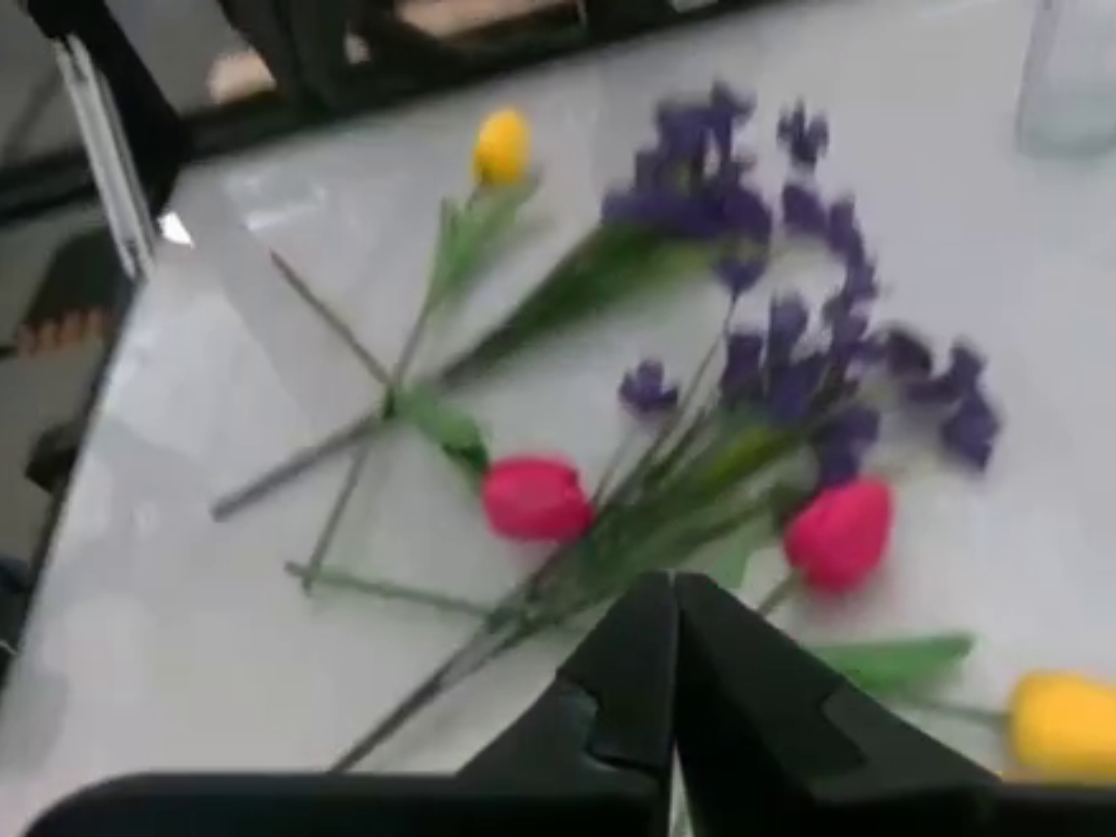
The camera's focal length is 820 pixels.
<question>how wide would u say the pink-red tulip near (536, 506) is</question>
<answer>The pink-red tulip near (536, 506): about 4.2 cm.</answer>
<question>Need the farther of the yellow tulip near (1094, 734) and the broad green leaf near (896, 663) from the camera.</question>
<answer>The broad green leaf is deeper.</answer>
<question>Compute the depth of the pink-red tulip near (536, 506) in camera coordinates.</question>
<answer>Its depth is about 32.3 cm.</answer>
